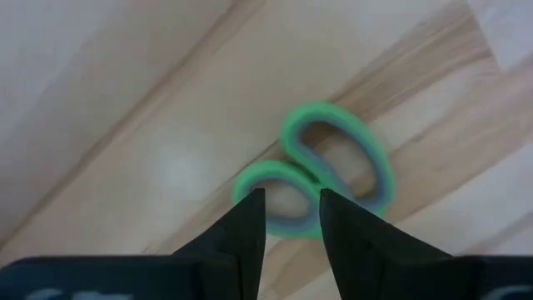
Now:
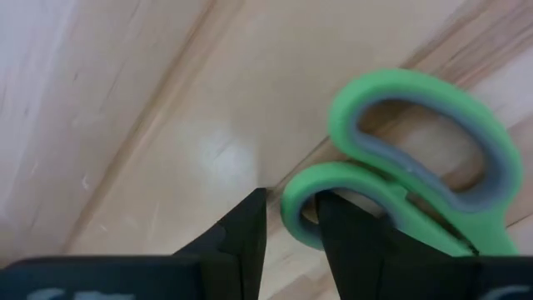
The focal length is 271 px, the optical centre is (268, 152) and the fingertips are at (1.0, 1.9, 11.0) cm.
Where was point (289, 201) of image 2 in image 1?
[239, 185]
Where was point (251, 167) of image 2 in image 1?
[210, 162]
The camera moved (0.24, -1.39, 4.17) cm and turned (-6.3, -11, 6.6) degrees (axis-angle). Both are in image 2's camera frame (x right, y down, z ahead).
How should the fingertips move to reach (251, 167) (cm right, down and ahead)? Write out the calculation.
In image 1: (210, 162)
Lens distortion: small
Without the rotation = (210, 162) rotated by (6.3, 11, -6.6) degrees = (263, 136)
Parallax in y = 136 - 167 = -31 px
Pixels from centre = 136 - 152 = -16 px
Depth = (focal length × move down - pixels from centre × move ahead) / parallax = (271 × (-1.39) - (-16) × 4.17) / (-31) = (-376.69 - (-66.72)) / (-31) = -309.97 / (-31) = 10.0 cm
Right of the camera = (x - centre x) × depth / focal length = (251 - 268) × 10.0 / 271 = -0.6 cm
Down from the camera = (y - centre y) × depth / focal length = (167 - 152) × 10.0 / 271 = 0.6 cm
Offset = (right, down, depth) - fingertips = (-0.6, 0.6, 10.0) - (1.0, 1.9, 11.0) = (-1.6, -1.3, -1.0) cm
Is that point where the fingertips would close? maybe
